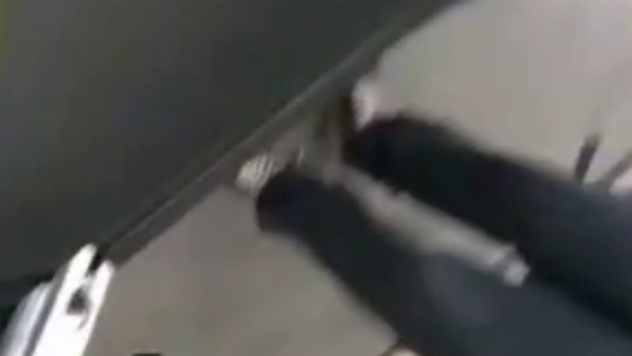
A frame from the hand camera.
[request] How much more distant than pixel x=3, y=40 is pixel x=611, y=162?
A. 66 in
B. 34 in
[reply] A.
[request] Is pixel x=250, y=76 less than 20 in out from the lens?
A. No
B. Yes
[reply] B.
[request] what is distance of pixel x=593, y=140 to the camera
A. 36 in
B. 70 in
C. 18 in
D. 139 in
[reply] B.
